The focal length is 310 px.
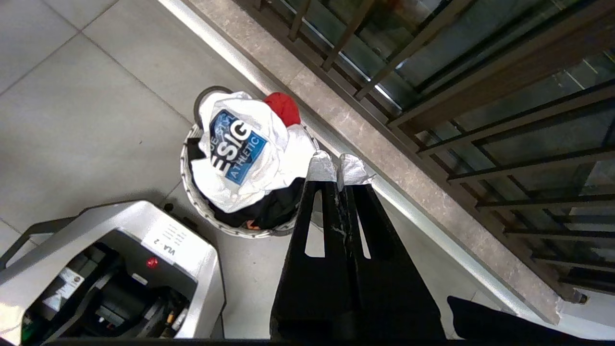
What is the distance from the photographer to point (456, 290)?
1173mm

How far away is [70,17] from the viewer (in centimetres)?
101.3

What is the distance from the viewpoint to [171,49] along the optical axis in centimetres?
105.4

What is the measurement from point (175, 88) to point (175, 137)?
16.8 cm

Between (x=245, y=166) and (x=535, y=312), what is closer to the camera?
(x=245, y=166)

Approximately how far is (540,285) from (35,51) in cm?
187.2

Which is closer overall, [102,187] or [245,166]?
[245,166]

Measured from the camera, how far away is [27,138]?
0.990 meters

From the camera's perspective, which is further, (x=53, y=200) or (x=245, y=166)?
(x=53, y=200)

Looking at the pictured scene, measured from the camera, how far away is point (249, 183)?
0.720m

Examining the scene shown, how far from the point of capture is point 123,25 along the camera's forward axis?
40.73 inches

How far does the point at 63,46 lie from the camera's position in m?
1.005

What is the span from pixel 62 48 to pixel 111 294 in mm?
809

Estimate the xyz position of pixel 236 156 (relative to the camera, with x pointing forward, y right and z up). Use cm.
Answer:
(69.4, -16.0, 3.8)

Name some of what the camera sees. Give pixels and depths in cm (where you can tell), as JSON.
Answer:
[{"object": "garment", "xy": [250, 149], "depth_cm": 69.0}, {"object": "laundry basket", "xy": [192, 189], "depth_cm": 78.5}, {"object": "tiled floor", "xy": [71, 96], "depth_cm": 100.6}, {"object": "grey machine housing", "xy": [159, 240], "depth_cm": 81.7}, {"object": "stone sill", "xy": [346, 119]}, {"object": "red cloth", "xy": [283, 107]}]

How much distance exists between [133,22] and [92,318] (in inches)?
36.11

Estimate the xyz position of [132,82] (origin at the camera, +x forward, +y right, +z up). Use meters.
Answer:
(1.037, -0.590, 0.306)

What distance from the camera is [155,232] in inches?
32.36
